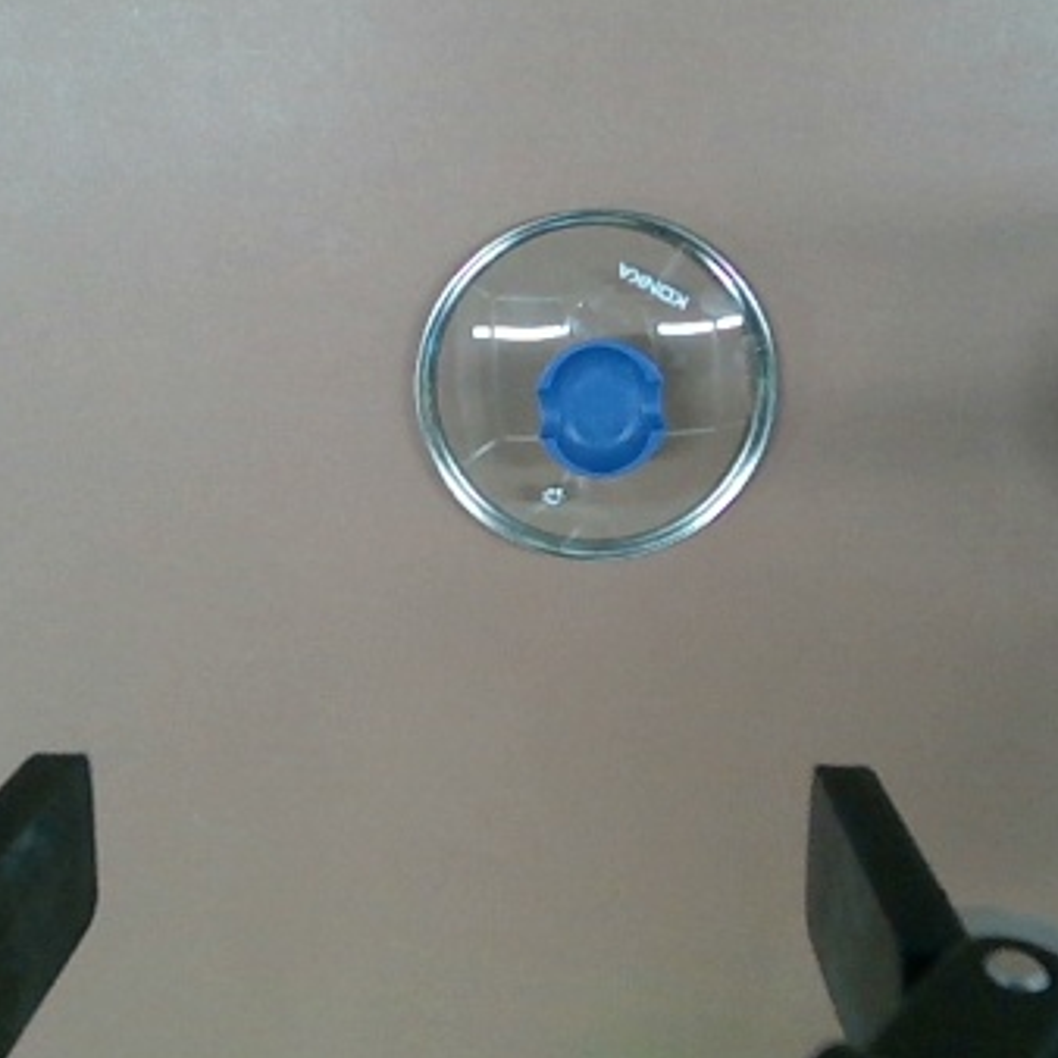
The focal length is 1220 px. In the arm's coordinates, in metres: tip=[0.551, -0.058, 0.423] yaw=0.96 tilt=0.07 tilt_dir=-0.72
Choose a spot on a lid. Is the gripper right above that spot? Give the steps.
Lid: pixel (599, 383)
Going straight down, the gripper lands at: (515, 362)
Gap right in the picture ~ 0.037 m
Gap up in the picture ~ 0.000 m
Picture right, in the arm's axes = (cos(yaw), sin(yaw)) = (cos(0.96), sin(0.96)) = (0.574, 0.819)
Picture up, in the arm's axes = (-sin(yaw), cos(yaw)) = (-0.819, 0.574)
Move = gap right * picture right + gap up * picture up = 0.037 * (0.574, 0.819) + 0.000 * (-0.819, 0.574) = (0.021, 0.030) m
Goal = tip + move = (0.551, -0.058) + (0.021, 0.030) = (0.572, -0.028) m
Distance to move = sqrt(0.021**2 + 0.030**2) = 0.037 m
Lined up (within 0.02 m)? 0.037 >= 0.02, so no
